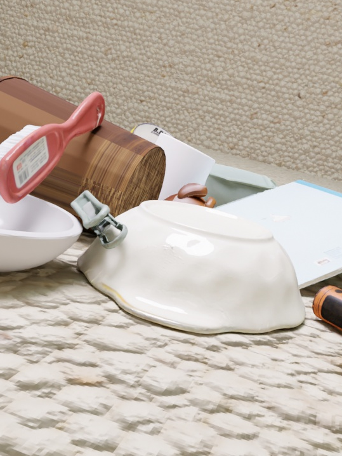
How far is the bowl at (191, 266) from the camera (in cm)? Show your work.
Endpoints: (77, 258), (304, 316)
Real span ≈ 19.1 cm
Span in pixels = √((304 - 77)² + (316 - 258)²) = 234 px
Focal length ≈ 580 px
Distance from the camera = focal length · real span / span in pixels = 580 · 19.1 / 234 = 47.3 cm
